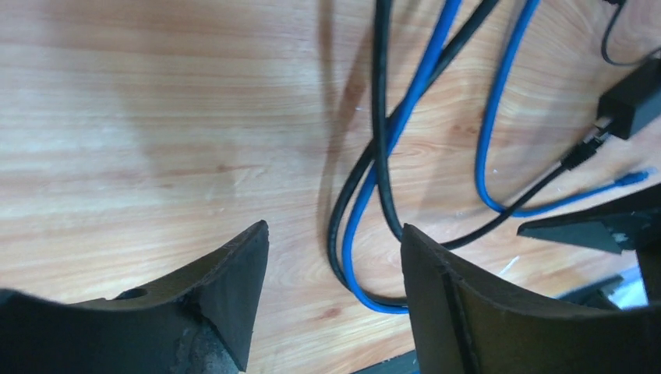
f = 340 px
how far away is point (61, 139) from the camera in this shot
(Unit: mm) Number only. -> 118
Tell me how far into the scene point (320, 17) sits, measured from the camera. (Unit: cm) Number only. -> 13
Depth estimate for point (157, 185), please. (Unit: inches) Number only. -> 6
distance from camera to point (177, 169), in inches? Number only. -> 6
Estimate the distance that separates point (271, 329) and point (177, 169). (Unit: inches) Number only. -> 6
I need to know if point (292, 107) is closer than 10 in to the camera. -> yep
